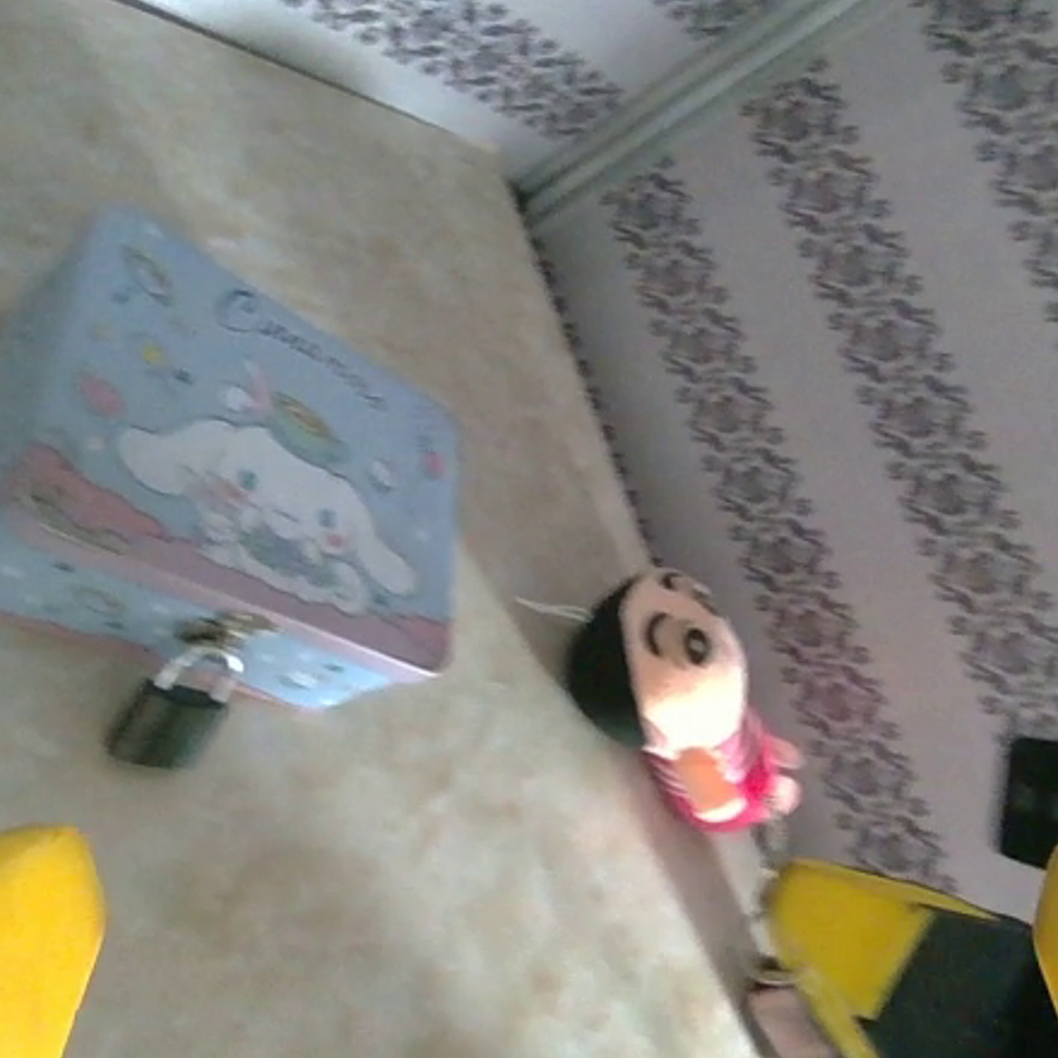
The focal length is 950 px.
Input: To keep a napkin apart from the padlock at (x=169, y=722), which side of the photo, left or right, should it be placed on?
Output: right
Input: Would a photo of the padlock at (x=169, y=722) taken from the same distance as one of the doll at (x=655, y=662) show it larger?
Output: no
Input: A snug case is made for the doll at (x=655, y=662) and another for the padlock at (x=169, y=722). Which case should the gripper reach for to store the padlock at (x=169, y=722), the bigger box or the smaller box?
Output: the smaller box
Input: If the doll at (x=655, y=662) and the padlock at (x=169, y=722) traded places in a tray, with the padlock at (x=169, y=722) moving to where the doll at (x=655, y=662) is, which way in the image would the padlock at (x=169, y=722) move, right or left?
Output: right
